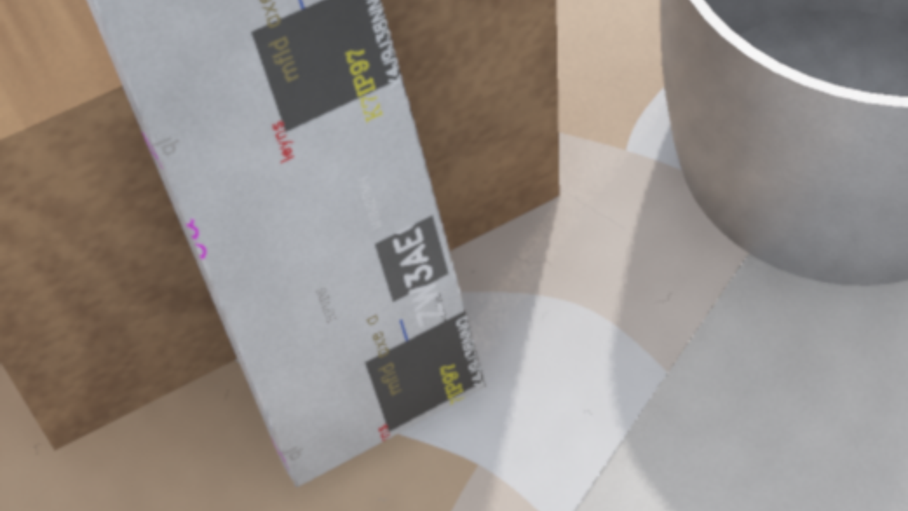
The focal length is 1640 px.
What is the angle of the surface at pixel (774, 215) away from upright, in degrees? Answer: 6
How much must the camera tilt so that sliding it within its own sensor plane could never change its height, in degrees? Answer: 33
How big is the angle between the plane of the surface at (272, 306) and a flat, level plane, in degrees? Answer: 74
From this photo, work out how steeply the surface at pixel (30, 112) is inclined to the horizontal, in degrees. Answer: 0
